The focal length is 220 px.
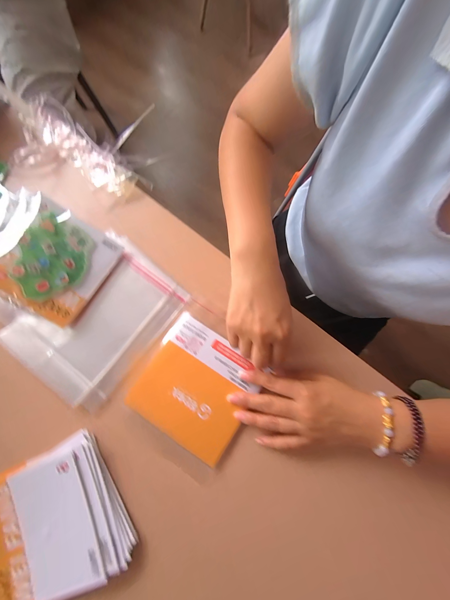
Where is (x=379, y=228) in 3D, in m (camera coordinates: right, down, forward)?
(0.150, -0.070, 0.211)

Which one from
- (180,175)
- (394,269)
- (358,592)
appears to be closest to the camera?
(394,269)

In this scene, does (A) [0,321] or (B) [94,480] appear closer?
(B) [94,480]

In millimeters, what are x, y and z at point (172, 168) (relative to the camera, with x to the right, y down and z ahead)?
(-276, -689, 1140)

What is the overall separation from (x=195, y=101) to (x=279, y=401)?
179.7cm

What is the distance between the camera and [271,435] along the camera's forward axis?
258 mm

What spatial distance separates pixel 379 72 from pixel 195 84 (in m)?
1.90

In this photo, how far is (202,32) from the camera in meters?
1.43

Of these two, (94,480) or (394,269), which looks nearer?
(394,269)

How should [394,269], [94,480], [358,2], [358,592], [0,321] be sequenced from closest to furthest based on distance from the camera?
[358,2], [394,269], [94,480], [0,321], [358,592]

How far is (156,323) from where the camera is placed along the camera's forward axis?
29.4 cm

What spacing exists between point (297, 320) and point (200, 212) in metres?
1.06

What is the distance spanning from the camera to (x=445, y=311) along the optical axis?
0.22 m

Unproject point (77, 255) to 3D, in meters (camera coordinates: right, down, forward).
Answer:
(-0.201, -0.061, 0.297)

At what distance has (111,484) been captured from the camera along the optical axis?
266mm

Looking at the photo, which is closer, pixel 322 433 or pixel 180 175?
pixel 322 433

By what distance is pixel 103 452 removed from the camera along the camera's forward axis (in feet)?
0.90

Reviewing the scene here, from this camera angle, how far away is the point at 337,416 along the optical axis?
8.91 inches

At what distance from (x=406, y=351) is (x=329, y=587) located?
0.92 meters

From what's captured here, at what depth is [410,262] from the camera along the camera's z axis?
0.682ft

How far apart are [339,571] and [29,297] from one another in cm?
85.1

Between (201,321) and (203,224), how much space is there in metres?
1.01

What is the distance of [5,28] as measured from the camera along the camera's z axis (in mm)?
665
